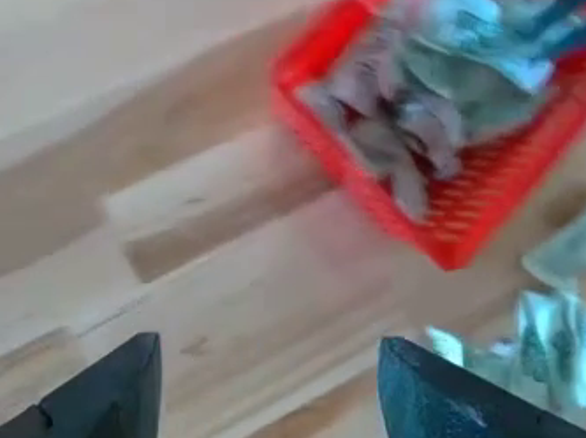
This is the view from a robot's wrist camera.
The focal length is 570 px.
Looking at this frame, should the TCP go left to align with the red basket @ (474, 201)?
Nope.
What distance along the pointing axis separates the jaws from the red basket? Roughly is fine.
154 mm.
